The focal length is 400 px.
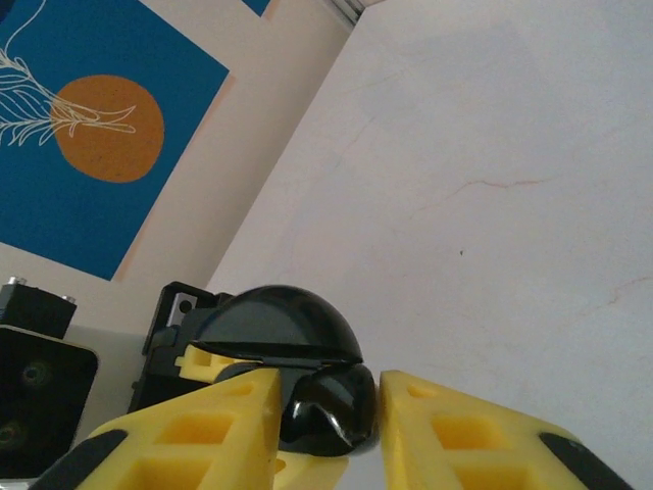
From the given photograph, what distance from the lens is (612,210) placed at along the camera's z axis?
267mm

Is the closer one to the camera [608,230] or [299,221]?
[608,230]

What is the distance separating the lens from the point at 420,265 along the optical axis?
367 millimetres

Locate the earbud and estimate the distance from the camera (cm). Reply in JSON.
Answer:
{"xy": [332, 409], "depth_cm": 9.1}

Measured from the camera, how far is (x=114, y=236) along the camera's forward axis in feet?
2.161

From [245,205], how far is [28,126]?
0.352 m

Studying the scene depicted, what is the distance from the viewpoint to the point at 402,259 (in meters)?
0.387

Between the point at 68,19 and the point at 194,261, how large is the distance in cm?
41.2

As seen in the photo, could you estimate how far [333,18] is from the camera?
763 mm

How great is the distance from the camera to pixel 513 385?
26.5 centimetres

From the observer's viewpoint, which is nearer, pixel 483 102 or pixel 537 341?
pixel 537 341

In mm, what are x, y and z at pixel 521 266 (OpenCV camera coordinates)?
(148, 18, 297)

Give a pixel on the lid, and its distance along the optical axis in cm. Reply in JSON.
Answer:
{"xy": [277, 322], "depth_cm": 9.4}

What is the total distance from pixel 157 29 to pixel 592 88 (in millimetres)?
599

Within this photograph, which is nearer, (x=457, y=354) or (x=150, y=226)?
(x=457, y=354)

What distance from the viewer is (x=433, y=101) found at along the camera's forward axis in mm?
456

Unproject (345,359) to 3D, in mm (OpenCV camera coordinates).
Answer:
(5, 27, 93)

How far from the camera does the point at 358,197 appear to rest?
481 mm

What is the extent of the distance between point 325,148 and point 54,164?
1.333ft
